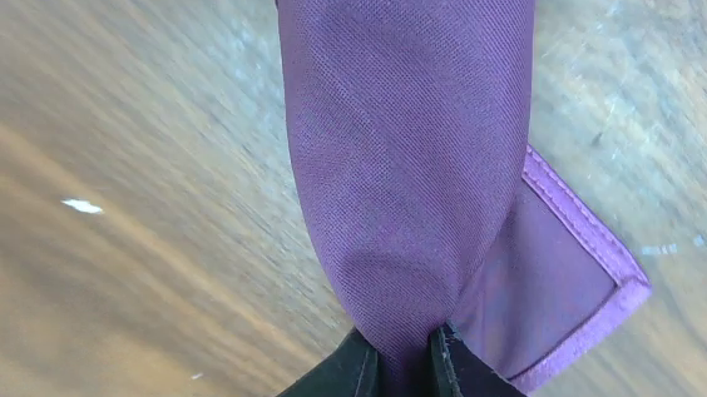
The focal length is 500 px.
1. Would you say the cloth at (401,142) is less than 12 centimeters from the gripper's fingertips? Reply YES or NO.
YES
